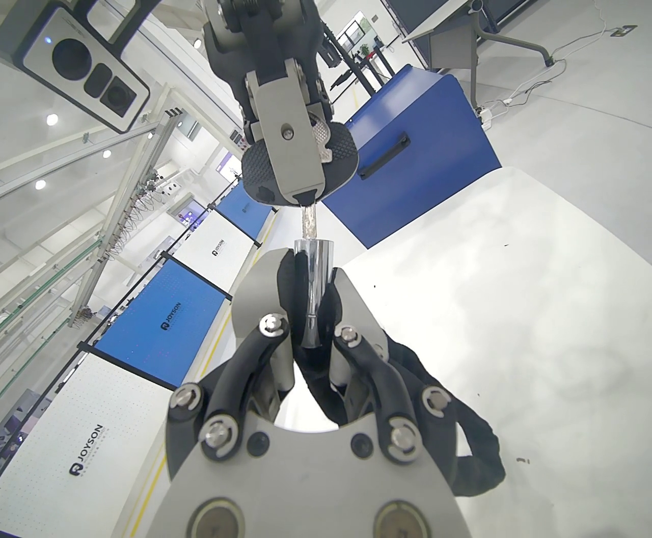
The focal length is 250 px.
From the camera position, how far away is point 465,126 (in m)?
0.527

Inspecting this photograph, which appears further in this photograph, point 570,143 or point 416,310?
point 570,143

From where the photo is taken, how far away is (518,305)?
1.057ft

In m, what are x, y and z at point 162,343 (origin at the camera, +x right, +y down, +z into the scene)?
(-1.736, 0.807, 2.780)

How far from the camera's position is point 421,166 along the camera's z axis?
595mm

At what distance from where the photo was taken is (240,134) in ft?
19.290

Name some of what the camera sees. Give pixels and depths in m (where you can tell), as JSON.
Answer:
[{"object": "blue cabinet", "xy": [418, 152], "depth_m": 0.574}, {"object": "chrome cylinder", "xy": [319, 275], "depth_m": 0.112}, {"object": "silver blade", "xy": [308, 224], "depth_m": 0.128}, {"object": "black fabric-covered cable", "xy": [472, 458]}]

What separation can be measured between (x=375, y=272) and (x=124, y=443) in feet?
10.953

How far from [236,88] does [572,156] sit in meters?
1.703

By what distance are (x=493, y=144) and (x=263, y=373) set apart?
216.2cm

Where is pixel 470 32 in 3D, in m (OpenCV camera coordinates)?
(1.108, -1.679, 1.539)

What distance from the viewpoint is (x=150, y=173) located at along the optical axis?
5.655 metres

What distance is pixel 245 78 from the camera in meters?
0.104

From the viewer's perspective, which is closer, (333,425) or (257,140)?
(257,140)

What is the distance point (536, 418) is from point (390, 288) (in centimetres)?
32.8

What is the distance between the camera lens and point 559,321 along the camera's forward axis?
0.901ft

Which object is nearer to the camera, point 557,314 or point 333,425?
point 557,314

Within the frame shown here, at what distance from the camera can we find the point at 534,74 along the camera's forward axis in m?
1.699
